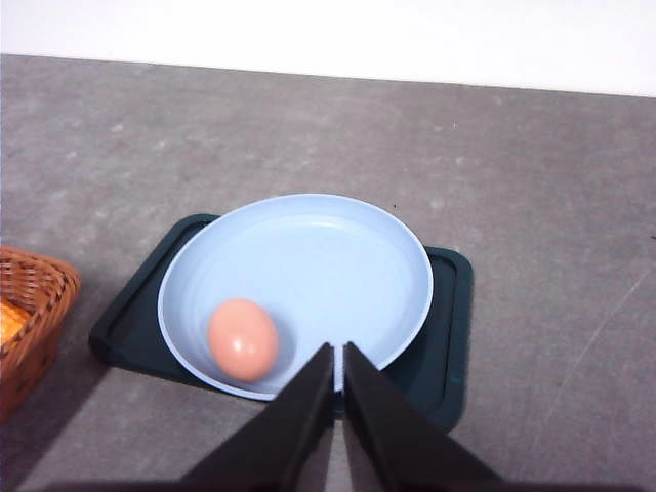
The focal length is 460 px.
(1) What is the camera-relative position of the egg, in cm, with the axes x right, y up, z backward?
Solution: (-5.9, -5.8, -28.9)
